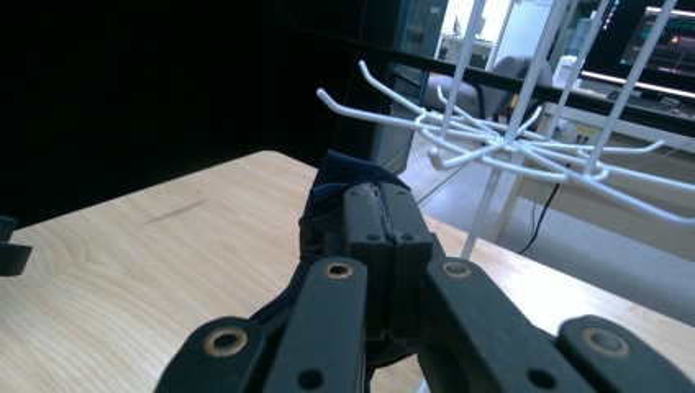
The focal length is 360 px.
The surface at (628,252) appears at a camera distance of 1.88m.
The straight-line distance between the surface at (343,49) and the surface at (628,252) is 1.83m.
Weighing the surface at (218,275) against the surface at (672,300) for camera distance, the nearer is the surface at (218,275).
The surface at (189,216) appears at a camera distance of 0.43m.
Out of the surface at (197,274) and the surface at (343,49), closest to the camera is the surface at (197,274).
